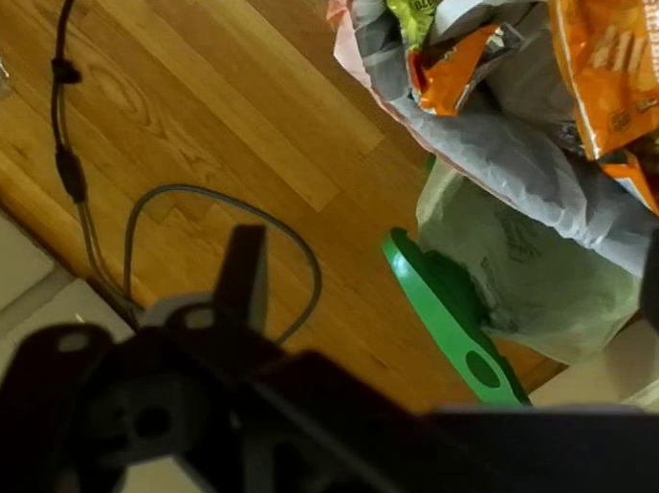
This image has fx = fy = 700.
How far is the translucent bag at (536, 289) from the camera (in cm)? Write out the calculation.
Physical span ≈ 25.9 cm
Edge pixels: (416, 218), (615, 335)
Span in the image = √((615 − 416)² + (335 − 218)²) = 231 px
Depth = focal length × physical span / span in the image = 700 × 25.9 / 231 = 78.5 cm
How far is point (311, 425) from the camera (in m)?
0.08
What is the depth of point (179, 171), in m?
1.16
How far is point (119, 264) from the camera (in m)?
1.26
